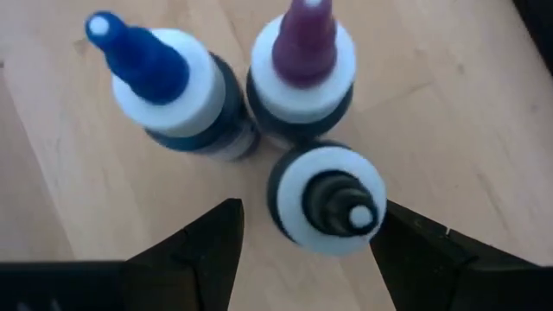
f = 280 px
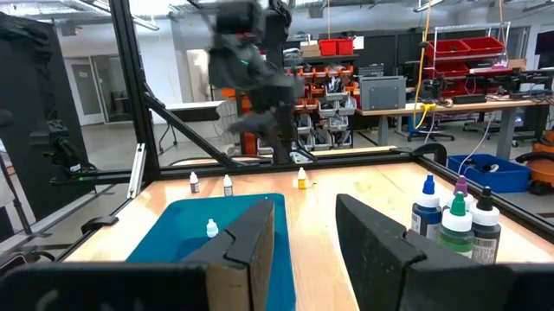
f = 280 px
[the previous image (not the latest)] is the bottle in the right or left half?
left

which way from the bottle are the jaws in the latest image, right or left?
left

